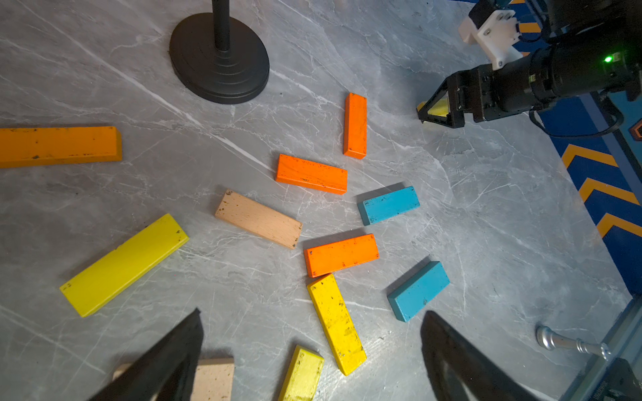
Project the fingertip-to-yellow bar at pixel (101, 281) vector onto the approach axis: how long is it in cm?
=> About 7.2 cm
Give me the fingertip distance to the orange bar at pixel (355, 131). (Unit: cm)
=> About 26.2 cm
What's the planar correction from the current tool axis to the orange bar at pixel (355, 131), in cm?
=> Right 5.7 cm, up 2.3 cm
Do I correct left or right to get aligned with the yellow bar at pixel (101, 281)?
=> Left
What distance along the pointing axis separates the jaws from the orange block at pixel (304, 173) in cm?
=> About 19.0 cm
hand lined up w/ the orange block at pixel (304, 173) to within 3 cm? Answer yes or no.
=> Yes
